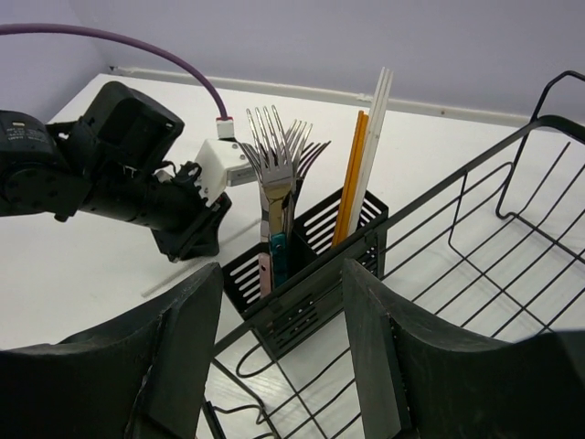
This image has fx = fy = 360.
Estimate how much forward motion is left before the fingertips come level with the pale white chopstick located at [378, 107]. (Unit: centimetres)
18.2 cm
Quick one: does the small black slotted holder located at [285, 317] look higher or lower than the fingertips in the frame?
lower
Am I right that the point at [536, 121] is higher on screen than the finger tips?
yes
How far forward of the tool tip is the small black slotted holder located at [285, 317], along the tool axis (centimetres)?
5.6 cm
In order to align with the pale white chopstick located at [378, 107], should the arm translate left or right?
right
